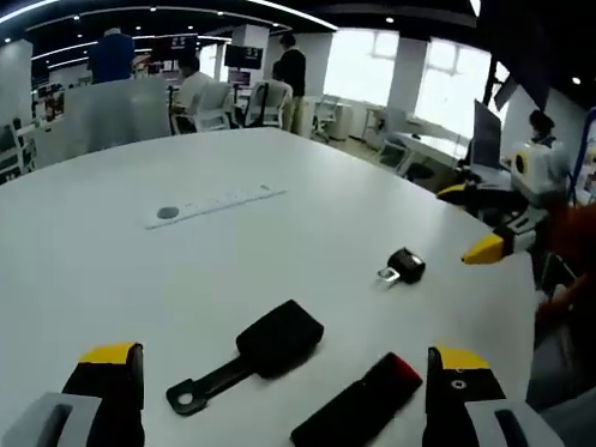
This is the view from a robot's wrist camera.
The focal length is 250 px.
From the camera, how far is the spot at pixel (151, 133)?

85 centimeters

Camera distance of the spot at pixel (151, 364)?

18 centimeters

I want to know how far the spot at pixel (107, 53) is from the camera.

140 centimeters

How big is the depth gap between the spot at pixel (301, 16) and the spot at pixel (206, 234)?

374 centimeters

